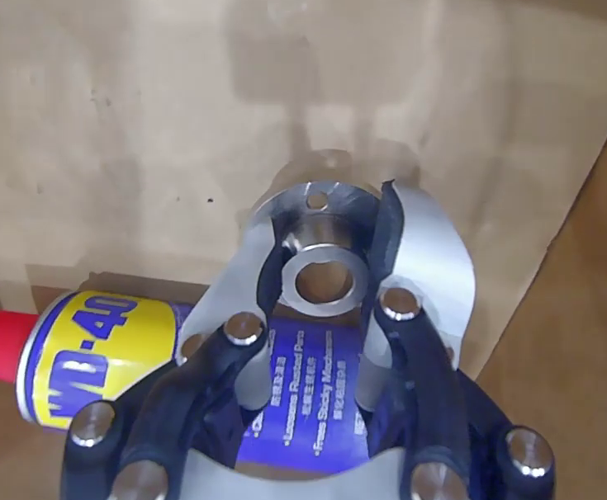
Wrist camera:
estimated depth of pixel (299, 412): 16 centimeters
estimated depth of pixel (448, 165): 16 centimeters
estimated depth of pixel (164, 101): 15 centimeters
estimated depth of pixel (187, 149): 16 centimeters
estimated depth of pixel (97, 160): 17 centimeters
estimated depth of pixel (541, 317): 18 centimeters
